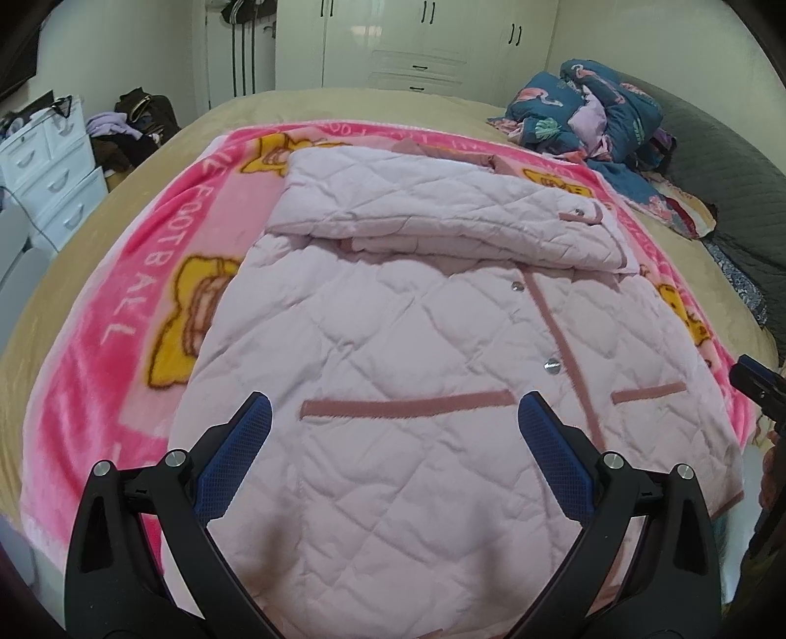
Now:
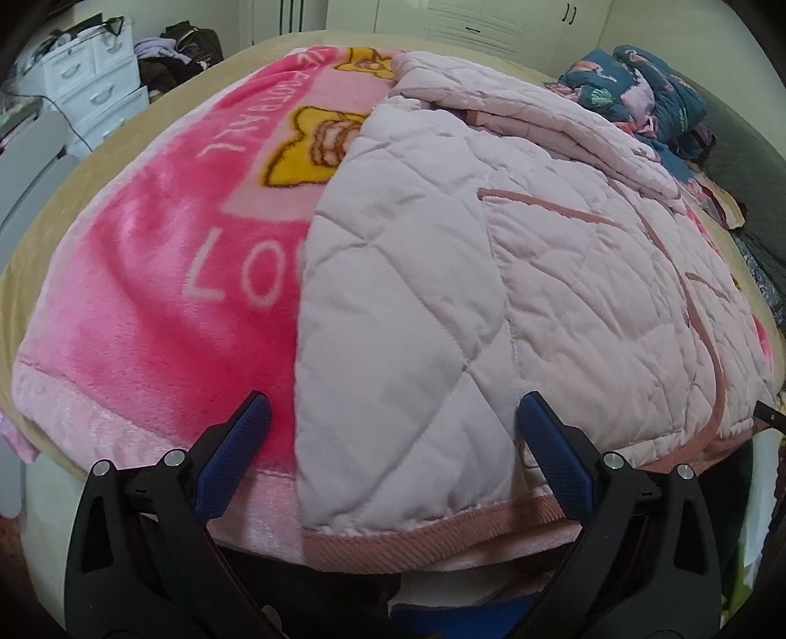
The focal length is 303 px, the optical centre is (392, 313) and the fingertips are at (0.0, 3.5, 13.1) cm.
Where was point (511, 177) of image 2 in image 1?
[355, 361]
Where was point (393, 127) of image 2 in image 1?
[238, 312]
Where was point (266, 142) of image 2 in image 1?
[150, 321]
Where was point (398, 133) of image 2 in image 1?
[238, 325]
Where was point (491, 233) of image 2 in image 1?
[300, 468]
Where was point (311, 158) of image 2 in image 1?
[182, 345]
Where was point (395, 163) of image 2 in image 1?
[228, 379]
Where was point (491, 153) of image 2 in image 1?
[341, 323]
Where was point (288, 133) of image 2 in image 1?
[168, 307]
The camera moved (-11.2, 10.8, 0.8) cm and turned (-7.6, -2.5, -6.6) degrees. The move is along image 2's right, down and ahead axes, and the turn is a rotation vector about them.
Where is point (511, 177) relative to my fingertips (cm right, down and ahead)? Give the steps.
In image 1: (355, 361)
Lens distortion: too large to triangulate
Depth by eye ~ 20.2 cm
Right of the camera ~ 9.1 cm
Down from the camera ~ -10.3 cm
Offset = (right, down, depth) - fingertips = (9.1, -10.3, 20.2) - (0.0, 3.5, 13.1) = (9.1, -13.8, 7.1) cm
Is that point where the fingertips would close? no
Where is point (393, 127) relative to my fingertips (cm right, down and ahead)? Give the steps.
In image 1: (238, 312)
Lens distortion: too large to triangulate
Depth by eye ~ 21.3 cm
Right of the camera ~ 0.1 cm
Down from the camera ~ -15.1 cm
Offset = (right, down, depth) - fingertips = (0.1, -15.1, 21.3) - (0.0, 3.5, 13.1) = (0.1, -18.6, 8.2) cm
Is that point where the fingertips would close? no
